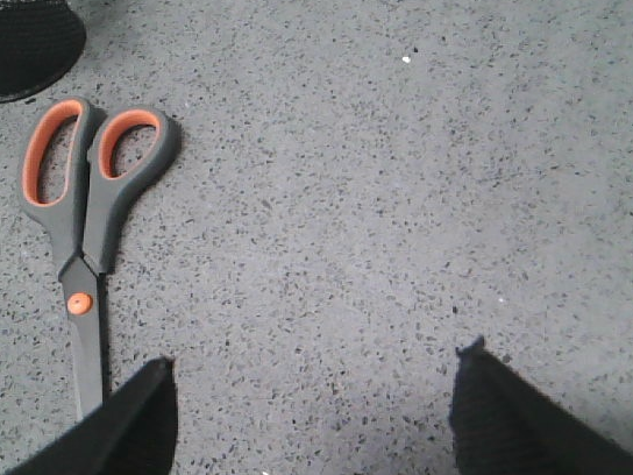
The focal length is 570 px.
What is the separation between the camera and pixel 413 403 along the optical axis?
21.9cm

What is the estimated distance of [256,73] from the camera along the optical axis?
318mm

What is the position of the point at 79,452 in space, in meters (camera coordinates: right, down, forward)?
(-0.033, 0.030, 0.079)

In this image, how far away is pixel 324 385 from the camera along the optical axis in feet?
0.74

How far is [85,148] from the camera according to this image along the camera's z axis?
0.951ft

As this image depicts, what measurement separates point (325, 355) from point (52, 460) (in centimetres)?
16.0

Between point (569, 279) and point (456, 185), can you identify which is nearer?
point (569, 279)

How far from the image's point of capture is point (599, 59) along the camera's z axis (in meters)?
0.29

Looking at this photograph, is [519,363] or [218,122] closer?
[519,363]

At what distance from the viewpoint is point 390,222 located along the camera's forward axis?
0.26 m

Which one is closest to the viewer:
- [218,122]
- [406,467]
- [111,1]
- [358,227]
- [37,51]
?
[406,467]

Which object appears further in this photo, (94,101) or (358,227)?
(94,101)

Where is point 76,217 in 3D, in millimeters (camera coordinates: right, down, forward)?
(-112, -10, 269)

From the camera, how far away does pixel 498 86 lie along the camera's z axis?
0.29 meters

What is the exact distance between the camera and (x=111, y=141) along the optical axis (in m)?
0.29

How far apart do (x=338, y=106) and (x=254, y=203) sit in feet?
0.23

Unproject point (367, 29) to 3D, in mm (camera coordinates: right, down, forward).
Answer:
(29, -118, 326)

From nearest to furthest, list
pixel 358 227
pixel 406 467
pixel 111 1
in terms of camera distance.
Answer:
1. pixel 406 467
2. pixel 358 227
3. pixel 111 1

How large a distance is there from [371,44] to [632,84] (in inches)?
5.28

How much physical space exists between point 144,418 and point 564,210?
0.21 metres

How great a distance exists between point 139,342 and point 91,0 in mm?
240

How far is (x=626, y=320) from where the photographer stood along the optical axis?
22.5cm

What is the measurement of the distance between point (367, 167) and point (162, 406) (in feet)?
0.64
